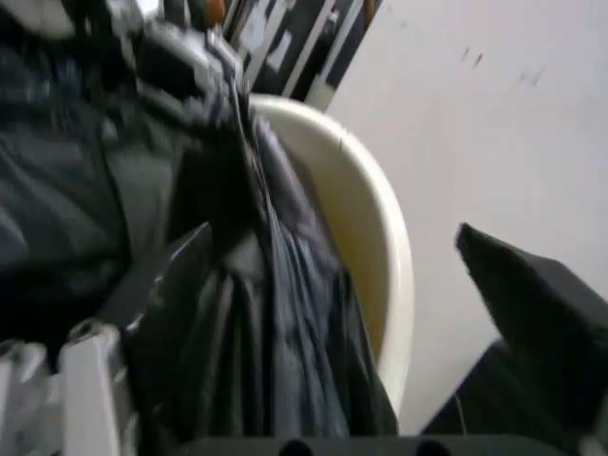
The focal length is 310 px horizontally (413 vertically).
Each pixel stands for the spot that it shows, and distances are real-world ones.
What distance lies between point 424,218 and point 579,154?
0.215 meters

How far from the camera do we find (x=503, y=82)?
1.607 feet

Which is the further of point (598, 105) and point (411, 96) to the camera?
point (411, 96)

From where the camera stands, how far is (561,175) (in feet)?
1.308

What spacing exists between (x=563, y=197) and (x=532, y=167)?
5.2 centimetres

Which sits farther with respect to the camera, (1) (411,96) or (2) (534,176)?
(1) (411,96)

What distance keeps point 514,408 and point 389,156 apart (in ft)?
1.329

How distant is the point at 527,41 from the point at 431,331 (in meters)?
0.373

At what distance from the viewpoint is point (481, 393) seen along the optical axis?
369 millimetres

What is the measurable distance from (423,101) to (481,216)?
22.8 cm

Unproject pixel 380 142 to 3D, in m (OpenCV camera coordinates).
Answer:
(0.176, -0.145, 0.671)

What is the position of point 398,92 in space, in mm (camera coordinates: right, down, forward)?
(215, -226, 666)

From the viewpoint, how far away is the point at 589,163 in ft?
1.246

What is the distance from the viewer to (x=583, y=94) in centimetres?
40.2

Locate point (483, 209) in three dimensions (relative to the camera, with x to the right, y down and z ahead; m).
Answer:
(0.281, -0.025, 0.468)

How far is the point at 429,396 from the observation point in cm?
46.1

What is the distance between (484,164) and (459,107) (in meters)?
0.106

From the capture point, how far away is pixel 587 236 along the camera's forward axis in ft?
1.196

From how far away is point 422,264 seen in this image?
52.3 centimetres

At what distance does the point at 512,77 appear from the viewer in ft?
1.579

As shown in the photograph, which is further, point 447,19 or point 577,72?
point 447,19
